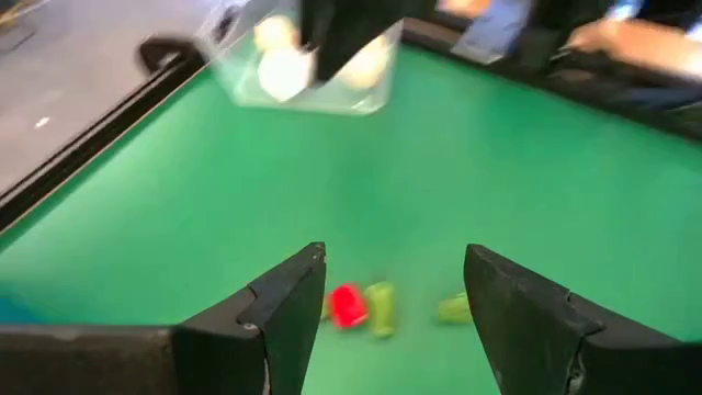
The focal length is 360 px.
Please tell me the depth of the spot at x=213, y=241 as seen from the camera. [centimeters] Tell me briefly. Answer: About 31.8cm.
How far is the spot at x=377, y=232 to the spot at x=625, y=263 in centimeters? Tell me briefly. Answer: ~20.6cm
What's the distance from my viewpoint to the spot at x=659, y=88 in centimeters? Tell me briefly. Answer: The spot at x=659, y=88 sits about 35.0cm away.
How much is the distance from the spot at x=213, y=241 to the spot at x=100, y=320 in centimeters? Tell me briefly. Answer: I get 10.5cm.
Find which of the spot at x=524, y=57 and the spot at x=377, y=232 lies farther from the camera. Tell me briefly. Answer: The spot at x=524, y=57 sits farther back.
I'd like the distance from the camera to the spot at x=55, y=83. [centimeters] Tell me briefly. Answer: It's roughly 169.5cm from the lens.
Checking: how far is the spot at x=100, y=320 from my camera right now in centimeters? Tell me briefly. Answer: About 28.4cm.
